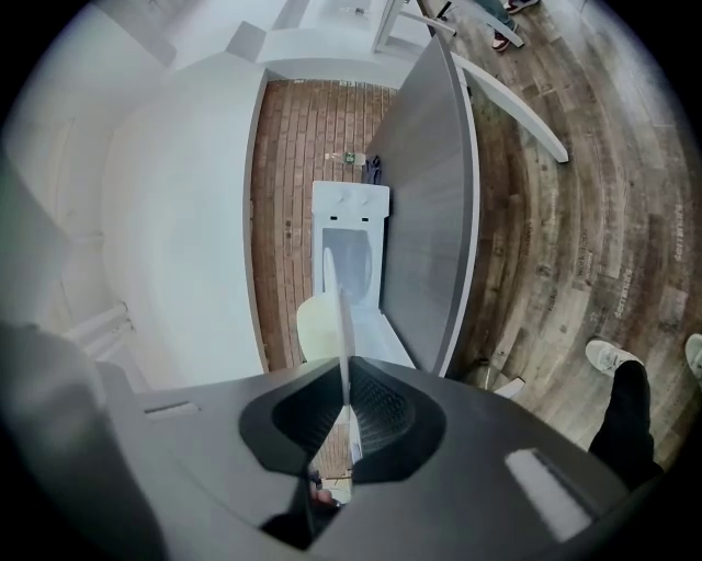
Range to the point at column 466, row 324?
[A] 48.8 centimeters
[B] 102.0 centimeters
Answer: B
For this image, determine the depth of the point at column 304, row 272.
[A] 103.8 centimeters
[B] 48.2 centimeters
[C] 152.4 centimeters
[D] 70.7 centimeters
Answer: A
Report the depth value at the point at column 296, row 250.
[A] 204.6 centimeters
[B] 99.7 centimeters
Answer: B
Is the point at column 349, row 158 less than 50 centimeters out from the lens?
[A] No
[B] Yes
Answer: A
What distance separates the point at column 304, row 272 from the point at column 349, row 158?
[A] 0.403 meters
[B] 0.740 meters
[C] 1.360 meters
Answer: B
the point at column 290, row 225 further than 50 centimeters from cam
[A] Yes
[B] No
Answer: A
